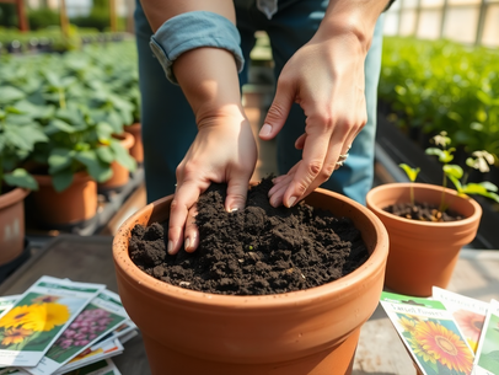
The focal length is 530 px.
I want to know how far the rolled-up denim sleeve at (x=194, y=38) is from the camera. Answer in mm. 669 mm
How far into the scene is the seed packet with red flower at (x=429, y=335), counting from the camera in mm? 643 mm
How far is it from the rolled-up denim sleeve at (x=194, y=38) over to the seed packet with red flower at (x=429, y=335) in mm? 466 mm
